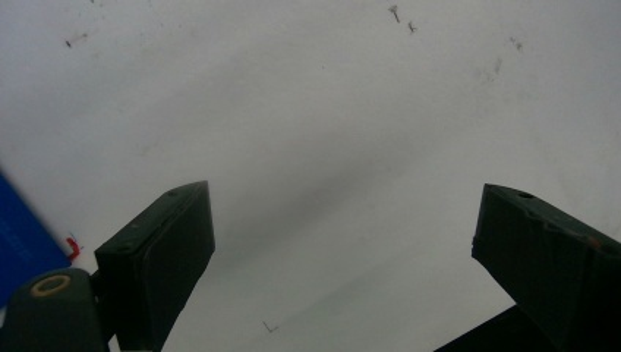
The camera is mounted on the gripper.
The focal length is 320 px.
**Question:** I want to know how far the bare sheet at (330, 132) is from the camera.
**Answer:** Approx. 5.9 inches

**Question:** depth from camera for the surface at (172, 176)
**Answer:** Approx. 5.9 inches

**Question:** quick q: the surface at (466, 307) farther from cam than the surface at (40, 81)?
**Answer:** Yes

